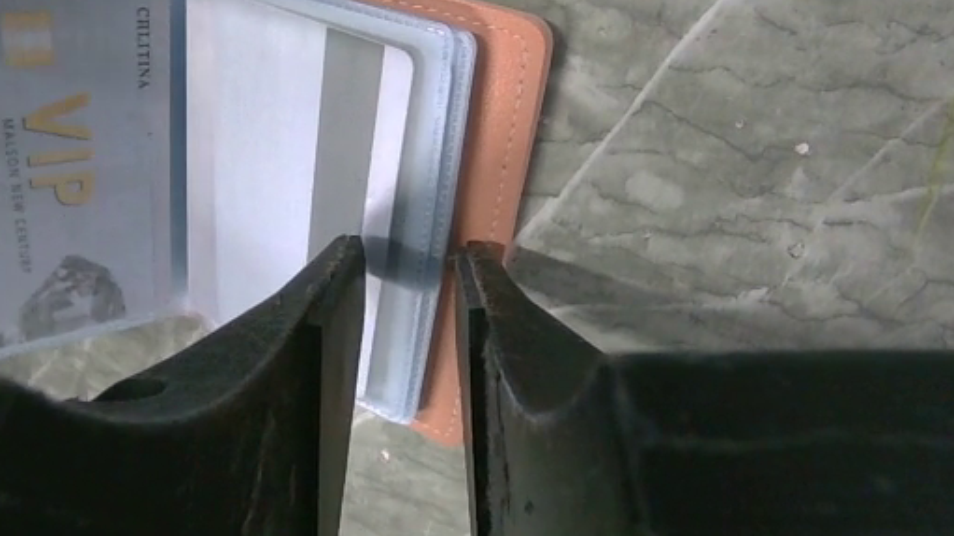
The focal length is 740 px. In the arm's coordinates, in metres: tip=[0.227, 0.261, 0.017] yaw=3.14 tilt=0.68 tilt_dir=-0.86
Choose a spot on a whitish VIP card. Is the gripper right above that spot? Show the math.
Whitish VIP card: pixel (14, 170)
Going straight down, the gripper lands at: (422, 247)
Error right in the picture ~ -0.064 m
Error up in the picture ~ 0.020 m
Picture right, in the arm's axes = (cos(yaw), sin(yaw)) = (cos(3.14), sin(3.14)) = (-1.000, 0.002)
Picture up, in the arm's axes = (-sin(yaw), cos(yaw)) = (-0.002, -1.000)
Move = error right * picture right + error up * picture up = -0.064 * (-1.000, 0.002) + 0.020 * (-0.002, -1.000) = (0.064, -0.020) m
New position = tip + move = (0.227, 0.261) + (0.064, -0.020) = (0.291, 0.241) m
Length of the move = sqrt(0.064**2 + (-0.020)**2) = 0.067 m
Lined up (within 0.02 m)? 0.067 >= 0.02, so no
